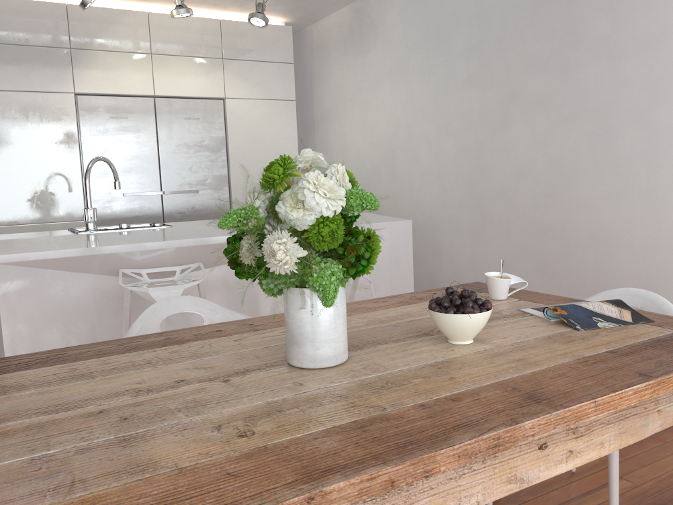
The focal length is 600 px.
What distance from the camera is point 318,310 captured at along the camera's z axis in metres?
1.19

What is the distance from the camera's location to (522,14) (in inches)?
128

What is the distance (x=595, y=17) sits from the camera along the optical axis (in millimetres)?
2875

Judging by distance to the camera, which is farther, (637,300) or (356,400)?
(637,300)

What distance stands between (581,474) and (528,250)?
4.77ft

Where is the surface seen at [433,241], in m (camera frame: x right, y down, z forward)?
(0.67, -0.08, 4.11)

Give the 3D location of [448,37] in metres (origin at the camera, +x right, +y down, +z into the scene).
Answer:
(0.71, -1.36, 3.78)

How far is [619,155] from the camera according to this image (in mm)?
2834

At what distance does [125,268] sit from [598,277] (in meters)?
2.31

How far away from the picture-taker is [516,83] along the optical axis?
3336mm

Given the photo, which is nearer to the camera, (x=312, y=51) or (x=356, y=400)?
(x=356, y=400)

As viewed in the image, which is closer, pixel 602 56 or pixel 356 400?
pixel 356 400

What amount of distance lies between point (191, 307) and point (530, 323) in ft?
4.14

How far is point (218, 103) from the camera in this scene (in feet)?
15.8

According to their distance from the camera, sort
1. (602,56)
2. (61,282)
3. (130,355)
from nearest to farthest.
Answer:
(130,355)
(61,282)
(602,56)

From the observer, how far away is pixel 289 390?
1092 millimetres

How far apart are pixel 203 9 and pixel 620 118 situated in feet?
10.8

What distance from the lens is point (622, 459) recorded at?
230 centimetres

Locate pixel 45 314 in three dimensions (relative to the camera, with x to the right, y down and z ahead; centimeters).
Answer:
(-126, 27, 257)

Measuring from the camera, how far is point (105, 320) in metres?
2.74

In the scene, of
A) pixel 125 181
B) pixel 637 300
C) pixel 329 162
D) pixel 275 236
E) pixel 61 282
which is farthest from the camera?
pixel 329 162

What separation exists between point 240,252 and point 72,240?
2.05 metres

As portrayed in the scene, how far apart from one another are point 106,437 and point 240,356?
0.43m
